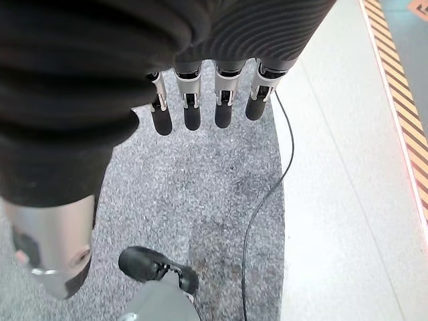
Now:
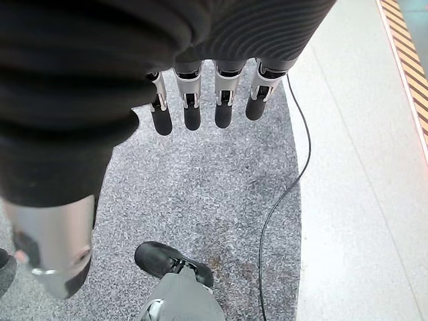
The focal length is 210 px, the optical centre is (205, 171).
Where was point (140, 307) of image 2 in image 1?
[125, 312]
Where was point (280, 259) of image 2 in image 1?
[264, 258]
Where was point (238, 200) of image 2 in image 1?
[223, 201]
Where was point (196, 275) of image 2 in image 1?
[180, 279]
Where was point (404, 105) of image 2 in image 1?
[384, 105]
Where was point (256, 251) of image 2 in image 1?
[241, 252]
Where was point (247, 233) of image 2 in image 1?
[232, 234]
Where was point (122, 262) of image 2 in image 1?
[105, 268]
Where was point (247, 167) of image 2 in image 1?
[231, 168]
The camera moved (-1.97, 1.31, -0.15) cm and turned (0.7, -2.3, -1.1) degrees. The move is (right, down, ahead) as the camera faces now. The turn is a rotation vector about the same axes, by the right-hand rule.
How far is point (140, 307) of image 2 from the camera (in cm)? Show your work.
Match in image 1: (125, 312)
Lens distortion: small
Without the rotation = (125, 312) rotated by (-0.7, 2.3, 1.1) degrees = (131, 312)
Parallax in x = 131 - 140 = -9 px, too small to triangulate
Estimated depth: about 49.4 cm
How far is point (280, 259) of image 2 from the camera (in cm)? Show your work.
Match in image 1: (264, 258)
Lens distortion: small
Without the rotation = (264, 258) rotated by (-0.7, 2.3, 1.1) degrees = (272, 263)
Parallax in x = 272 - 280 = -8 px, too small to triangulate
Estimated depth: about 54.5 cm
